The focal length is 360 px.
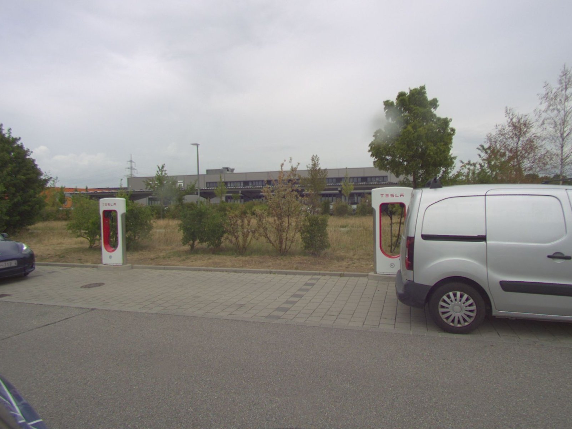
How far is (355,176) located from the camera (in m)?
70.6

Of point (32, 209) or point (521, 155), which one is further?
point (521, 155)

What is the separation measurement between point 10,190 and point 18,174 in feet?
4.09

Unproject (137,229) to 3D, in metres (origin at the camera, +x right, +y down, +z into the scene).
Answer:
(-4.93, 0.48, 11.86)

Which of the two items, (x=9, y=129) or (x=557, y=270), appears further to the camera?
(x=9, y=129)

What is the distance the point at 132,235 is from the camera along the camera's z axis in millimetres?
11730

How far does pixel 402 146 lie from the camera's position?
11884mm

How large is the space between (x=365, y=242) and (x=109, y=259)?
309 inches

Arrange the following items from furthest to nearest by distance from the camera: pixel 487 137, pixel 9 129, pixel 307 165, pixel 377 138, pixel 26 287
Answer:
1. pixel 307 165
2. pixel 487 137
3. pixel 9 129
4. pixel 377 138
5. pixel 26 287

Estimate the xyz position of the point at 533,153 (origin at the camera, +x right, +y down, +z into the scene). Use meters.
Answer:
(13.43, -3.19, 19.24)

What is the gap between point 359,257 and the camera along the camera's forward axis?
9.45m

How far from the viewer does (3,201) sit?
18.0m

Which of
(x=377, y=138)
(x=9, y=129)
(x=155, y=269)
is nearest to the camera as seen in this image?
(x=155, y=269)

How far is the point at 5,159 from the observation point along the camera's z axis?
58.8 ft

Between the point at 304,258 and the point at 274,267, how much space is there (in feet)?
4.41

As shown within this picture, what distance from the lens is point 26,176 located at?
61.6ft

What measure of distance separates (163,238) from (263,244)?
4.56 m

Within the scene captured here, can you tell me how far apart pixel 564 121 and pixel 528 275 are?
24286 mm

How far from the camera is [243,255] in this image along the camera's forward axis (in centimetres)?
1037

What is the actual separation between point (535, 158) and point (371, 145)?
43.9 ft

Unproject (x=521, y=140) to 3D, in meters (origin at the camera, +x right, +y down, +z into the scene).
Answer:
(13.68, -4.18, 20.57)

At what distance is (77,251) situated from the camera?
12.3 m

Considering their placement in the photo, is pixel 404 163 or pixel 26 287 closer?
pixel 26 287
